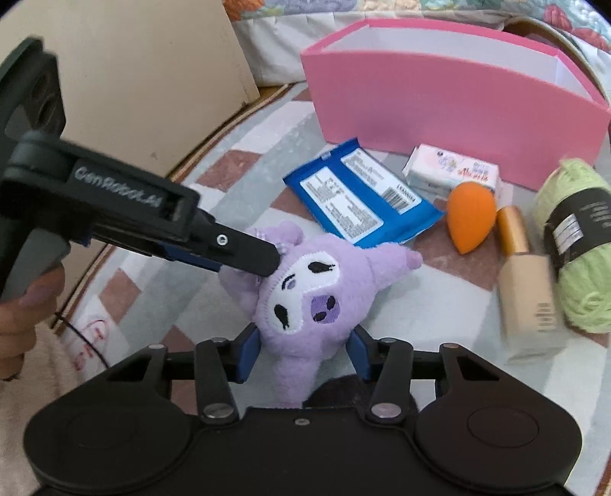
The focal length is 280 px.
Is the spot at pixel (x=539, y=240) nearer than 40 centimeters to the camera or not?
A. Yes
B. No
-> A. Yes
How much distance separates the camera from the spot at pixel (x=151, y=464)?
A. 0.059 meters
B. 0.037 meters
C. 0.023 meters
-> B. 0.037 meters
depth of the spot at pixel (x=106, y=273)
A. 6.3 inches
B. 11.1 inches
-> B. 11.1 inches
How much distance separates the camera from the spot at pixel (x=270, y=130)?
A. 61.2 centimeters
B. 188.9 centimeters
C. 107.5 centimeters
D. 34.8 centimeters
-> D. 34.8 centimeters
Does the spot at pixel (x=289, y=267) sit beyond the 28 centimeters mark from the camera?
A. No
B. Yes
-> A. No
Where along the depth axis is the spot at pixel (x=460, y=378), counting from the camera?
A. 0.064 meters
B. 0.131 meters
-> A. 0.064 meters
